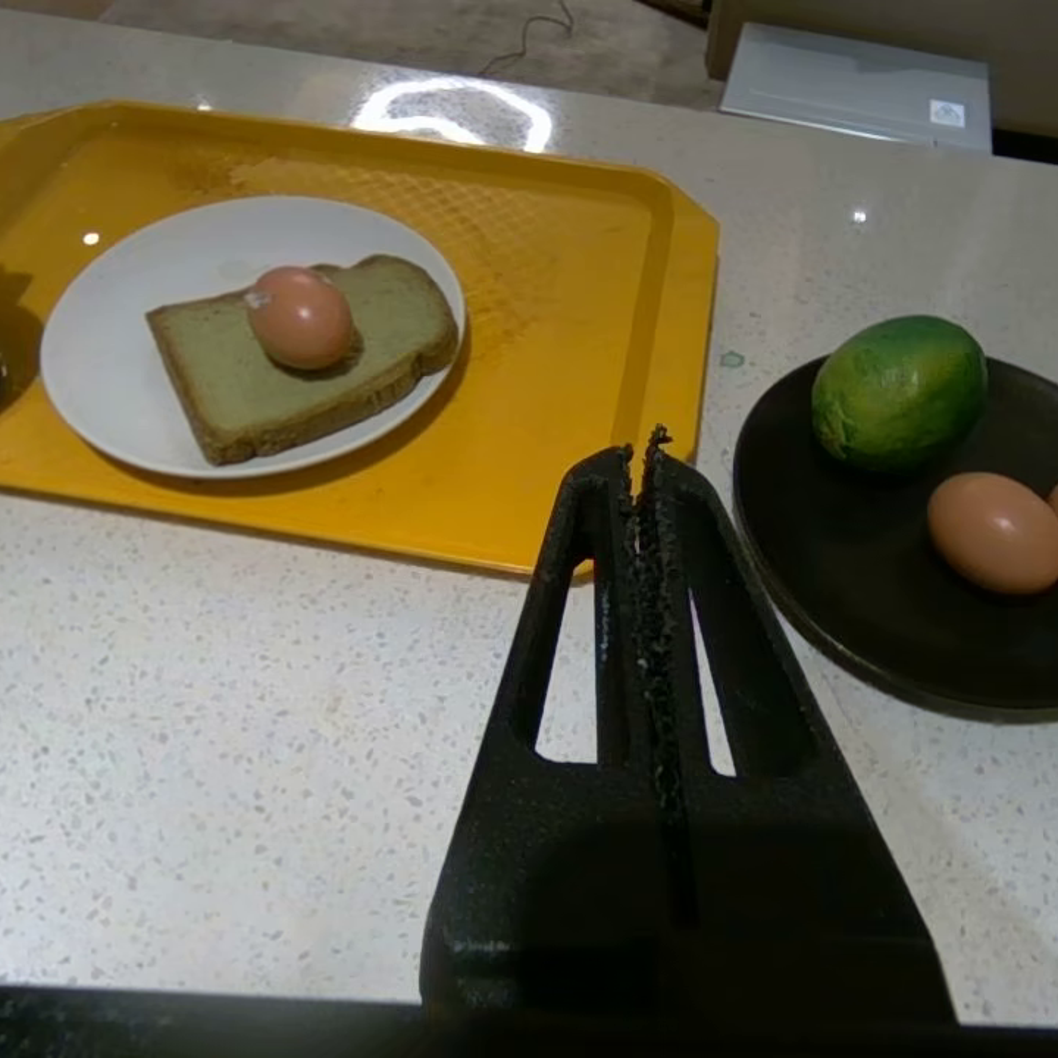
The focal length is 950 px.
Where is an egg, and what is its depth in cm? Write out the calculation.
Pixel: (998, 538)
Edge pixels: (945, 481), (1049, 585)
Size in the image = √((1049 − 945)² + (585 − 481)²) = 147 px
Real size ≈ 5.7 cm
Distance from the camera = focal length × real size / size in the image = 950 × 5.7 / 147 = 36.8 cm
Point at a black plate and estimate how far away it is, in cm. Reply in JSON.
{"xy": [1044, 656], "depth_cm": 37.7}
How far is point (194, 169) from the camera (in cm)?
56.8
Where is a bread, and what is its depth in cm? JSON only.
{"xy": [260, 406], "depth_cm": 42.0}
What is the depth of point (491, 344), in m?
0.488
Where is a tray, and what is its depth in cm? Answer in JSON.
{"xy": [573, 240], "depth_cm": 54.2}
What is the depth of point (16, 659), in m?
0.376
